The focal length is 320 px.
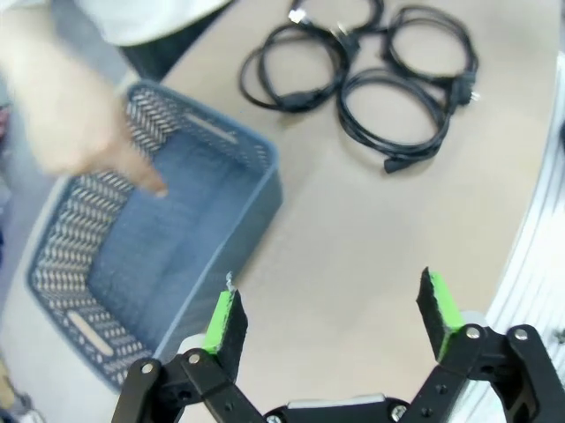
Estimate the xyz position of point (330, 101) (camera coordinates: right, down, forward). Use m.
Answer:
(0.067, -0.164, 0.435)

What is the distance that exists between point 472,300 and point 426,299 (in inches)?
11.79

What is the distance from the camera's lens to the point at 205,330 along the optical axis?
0.391 meters

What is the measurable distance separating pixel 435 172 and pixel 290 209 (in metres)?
0.201

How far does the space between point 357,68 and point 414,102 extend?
102 mm

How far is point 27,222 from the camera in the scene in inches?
61.72

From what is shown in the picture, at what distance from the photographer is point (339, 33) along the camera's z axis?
420 mm

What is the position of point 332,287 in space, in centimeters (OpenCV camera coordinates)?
(5.9, 8.7, 38.2)

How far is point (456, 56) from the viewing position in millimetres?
426

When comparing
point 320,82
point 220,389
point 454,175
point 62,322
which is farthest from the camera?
point 320,82

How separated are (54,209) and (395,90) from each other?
1.612ft

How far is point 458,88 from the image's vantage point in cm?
37.9

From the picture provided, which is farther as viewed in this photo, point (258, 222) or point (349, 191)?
point (349, 191)

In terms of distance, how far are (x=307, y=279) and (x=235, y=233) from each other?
0.438 feet

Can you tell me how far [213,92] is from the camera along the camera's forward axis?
46.7 cm

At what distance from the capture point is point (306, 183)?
0.414 meters

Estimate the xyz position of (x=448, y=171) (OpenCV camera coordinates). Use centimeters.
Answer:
(22.3, -6.1, 39.1)

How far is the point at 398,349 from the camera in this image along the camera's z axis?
13.93 inches

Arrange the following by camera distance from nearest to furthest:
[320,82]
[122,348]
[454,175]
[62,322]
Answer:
[62,322], [122,348], [454,175], [320,82]

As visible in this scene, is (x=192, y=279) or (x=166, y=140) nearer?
(x=192, y=279)

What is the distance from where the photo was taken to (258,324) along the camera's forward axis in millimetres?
384

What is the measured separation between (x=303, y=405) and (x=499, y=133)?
1.573ft

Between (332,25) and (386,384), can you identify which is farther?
(332,25)
